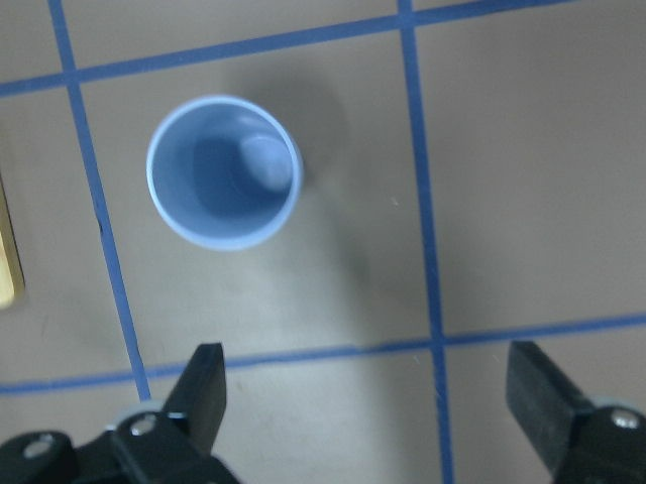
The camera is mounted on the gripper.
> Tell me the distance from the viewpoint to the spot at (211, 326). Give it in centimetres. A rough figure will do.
about 37 centimetres
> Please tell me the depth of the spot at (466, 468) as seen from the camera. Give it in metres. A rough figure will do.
about 0.39 metres
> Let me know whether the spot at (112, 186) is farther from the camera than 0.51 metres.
no
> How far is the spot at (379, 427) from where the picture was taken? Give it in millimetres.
about 383 millimetres
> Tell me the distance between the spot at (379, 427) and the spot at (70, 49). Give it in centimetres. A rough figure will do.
about 37 centimetres
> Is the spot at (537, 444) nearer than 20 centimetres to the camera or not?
yes
